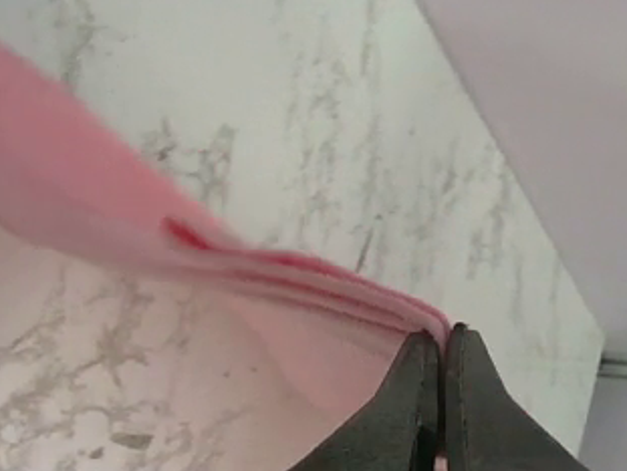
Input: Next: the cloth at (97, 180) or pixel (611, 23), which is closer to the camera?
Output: cloth at (97, 180)
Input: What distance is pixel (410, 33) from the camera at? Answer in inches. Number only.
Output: 25.1
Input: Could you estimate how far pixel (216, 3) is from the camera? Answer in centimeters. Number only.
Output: 48.0
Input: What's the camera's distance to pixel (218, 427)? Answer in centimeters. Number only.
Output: 48.0
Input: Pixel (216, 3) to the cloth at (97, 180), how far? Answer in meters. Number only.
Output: 0.147
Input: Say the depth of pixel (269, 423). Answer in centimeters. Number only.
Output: 51.2
